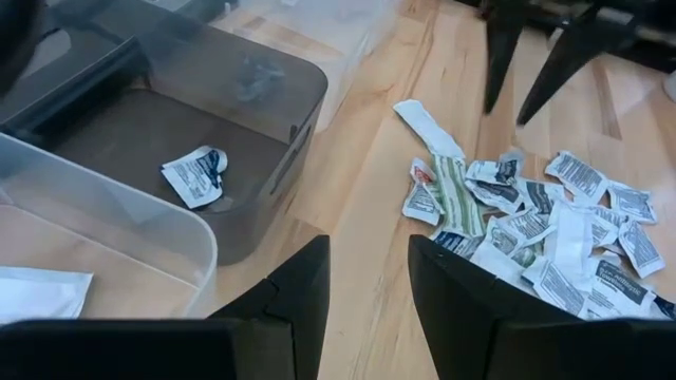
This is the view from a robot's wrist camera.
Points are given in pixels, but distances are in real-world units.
Euclidean point (187,22)–point (50,110): 12.1 centimetres
closest to lens, point (139,97) or point (187,22): point (187,22)
line length point (210,278) to point (421,292): 10.2 centimetres
lens-to-point (210,278) distance: 15.5 centimetres
